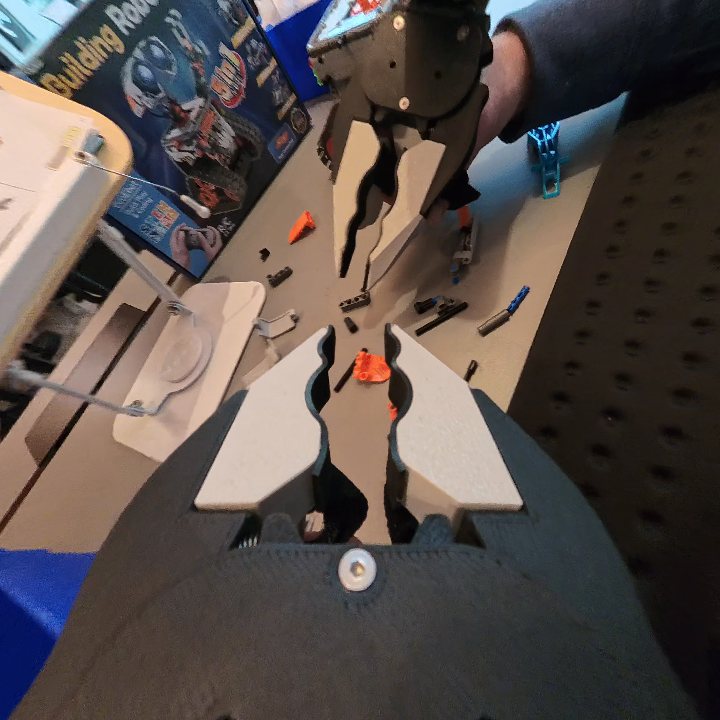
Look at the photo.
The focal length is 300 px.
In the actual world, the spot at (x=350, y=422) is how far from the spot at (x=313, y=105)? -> Around 56.5 centimetres.
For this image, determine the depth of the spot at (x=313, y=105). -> Around 52.0 centimetres.
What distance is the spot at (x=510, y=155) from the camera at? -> Around 29.3 centimetres.
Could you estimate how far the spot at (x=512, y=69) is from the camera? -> Around 20.7 centimetres.
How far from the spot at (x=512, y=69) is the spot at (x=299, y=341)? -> Around 26.5 centimetres.
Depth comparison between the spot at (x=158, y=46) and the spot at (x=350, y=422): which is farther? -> The spot at (x=158, y=46).
